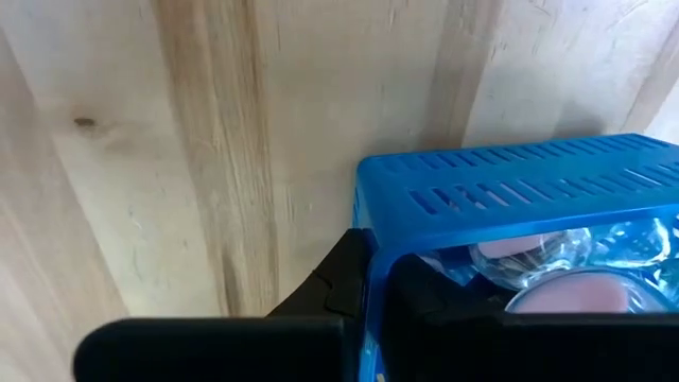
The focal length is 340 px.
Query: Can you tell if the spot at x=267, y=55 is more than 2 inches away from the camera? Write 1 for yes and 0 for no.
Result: 1
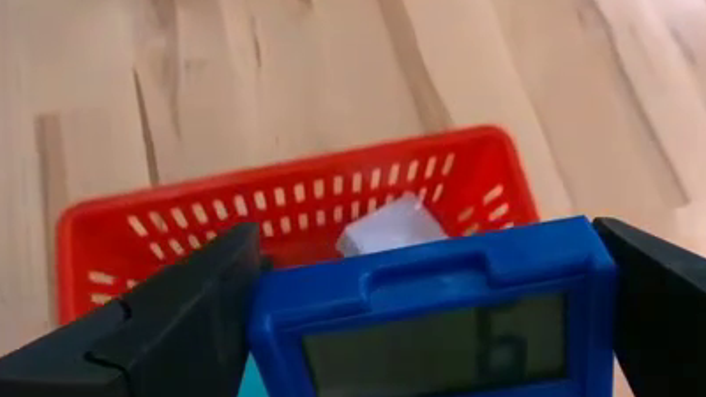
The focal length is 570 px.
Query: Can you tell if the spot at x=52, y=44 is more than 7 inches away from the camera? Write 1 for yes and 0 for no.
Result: 1
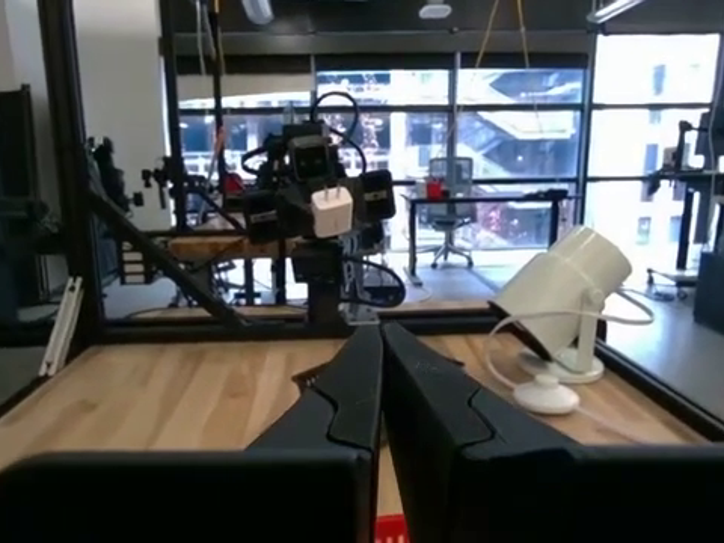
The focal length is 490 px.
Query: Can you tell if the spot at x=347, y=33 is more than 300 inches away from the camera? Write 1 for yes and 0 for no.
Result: 0
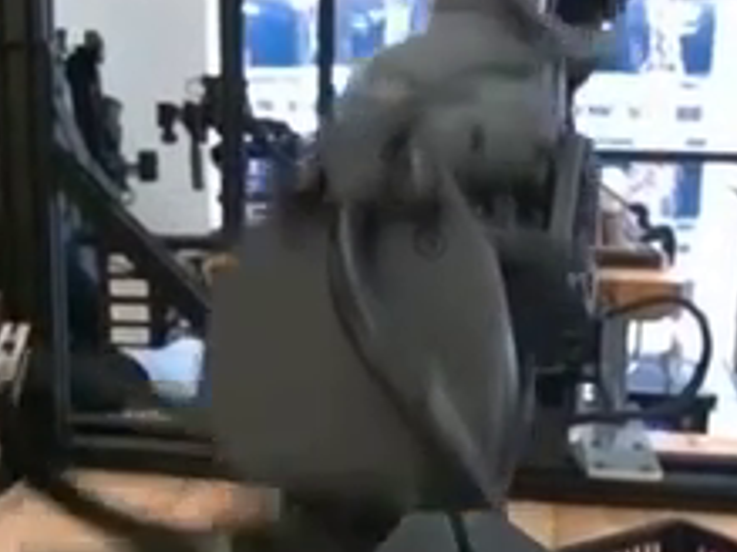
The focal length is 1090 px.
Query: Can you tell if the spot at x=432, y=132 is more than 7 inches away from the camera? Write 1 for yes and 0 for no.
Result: 1
